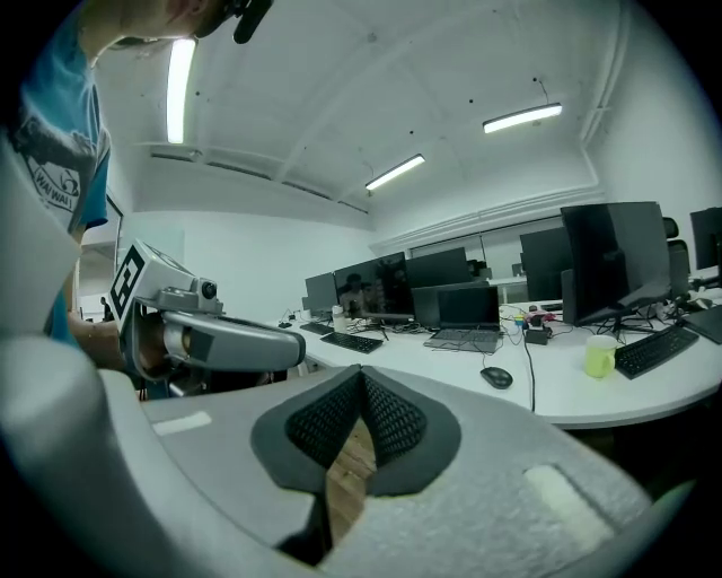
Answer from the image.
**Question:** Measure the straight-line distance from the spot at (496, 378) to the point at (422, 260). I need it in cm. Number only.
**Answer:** 90.1

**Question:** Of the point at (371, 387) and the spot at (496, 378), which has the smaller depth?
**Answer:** point at (371, 387)

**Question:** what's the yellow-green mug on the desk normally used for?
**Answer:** holding drinks

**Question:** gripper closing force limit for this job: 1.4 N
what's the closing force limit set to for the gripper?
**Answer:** 1.4 N

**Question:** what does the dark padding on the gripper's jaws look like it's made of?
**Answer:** It looks like black textured rubber or a similar soft plastic.

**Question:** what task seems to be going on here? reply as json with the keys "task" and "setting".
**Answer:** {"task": "a person working with hand-held grippers, exact goal unclear", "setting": "office with computer desks"}

